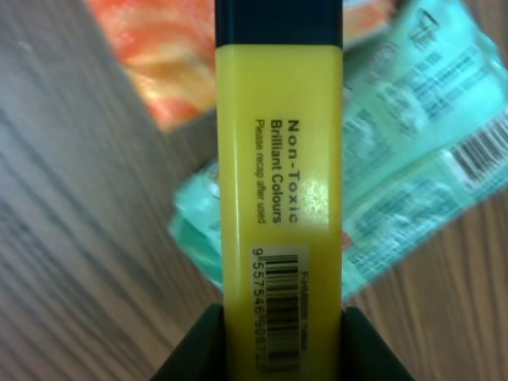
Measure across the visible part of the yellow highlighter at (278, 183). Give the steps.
True span ≈ 2.4 cm
Edges: (220, 183), (341, 183)
Span in the image = 341 − 220 = 121 px
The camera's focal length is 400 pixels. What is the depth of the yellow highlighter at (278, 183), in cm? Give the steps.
Distance = focal length × true span ÷ span in the image = 400 × 2.4 ÷ 121 = 7.9 cm
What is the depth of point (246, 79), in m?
0.074
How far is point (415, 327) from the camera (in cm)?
17.5
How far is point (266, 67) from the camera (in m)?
0.073
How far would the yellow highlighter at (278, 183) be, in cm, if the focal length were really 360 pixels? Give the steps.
Distance = focal length × true span ÷ span in the image = 360 × 2.4 ÷ 121 = 7.1 cm
